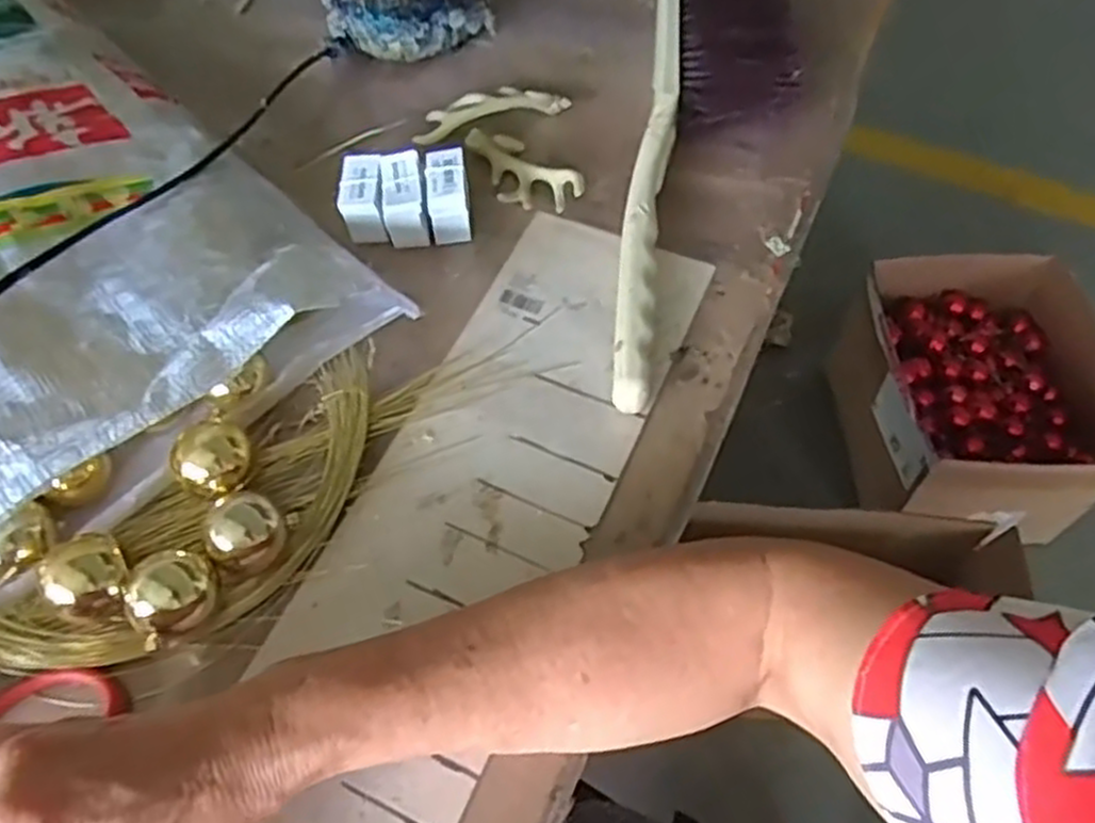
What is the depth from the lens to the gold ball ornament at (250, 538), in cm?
37.3
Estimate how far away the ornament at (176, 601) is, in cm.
35.8
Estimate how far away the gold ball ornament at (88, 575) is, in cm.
35.9
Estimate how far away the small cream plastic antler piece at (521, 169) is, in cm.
49.8
